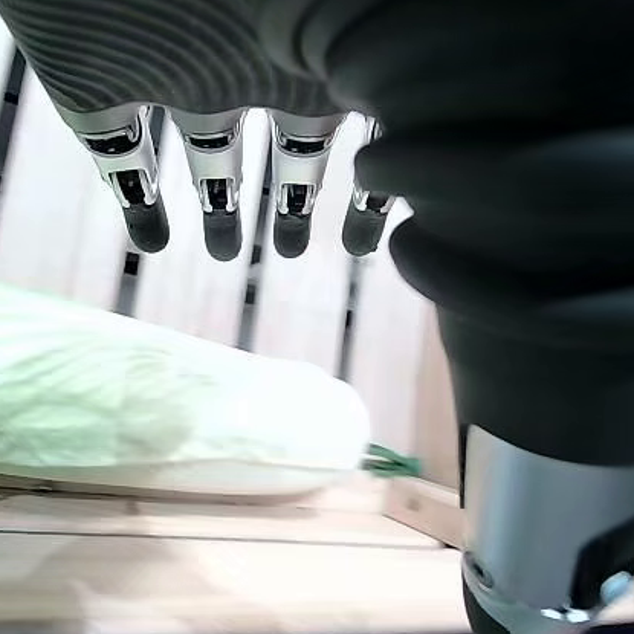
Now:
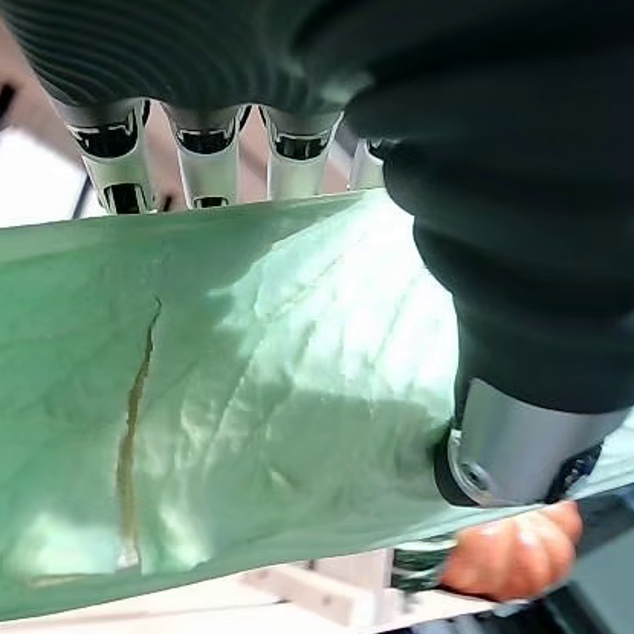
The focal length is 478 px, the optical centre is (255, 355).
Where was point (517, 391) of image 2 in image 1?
on the gripper
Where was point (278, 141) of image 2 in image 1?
on the gripper
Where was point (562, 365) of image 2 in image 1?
on the gripper
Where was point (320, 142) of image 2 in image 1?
on the gripper
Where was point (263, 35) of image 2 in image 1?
on the gripper
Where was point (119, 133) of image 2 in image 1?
on the gripper
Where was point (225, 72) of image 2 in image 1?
on the gripper
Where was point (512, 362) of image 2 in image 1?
on the gripper
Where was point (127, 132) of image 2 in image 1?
on the gripper
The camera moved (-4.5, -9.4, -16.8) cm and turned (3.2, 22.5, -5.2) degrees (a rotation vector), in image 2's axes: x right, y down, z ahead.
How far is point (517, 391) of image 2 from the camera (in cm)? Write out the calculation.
Match in image 1: it moves with the camera, so can't triangulate
Estimated depth ≈ 7.0 cm
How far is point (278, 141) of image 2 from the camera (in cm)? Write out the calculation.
Match in image 1: it moves with the camera, so can't triangulate
Estimated depth ≈ 12.1 cm
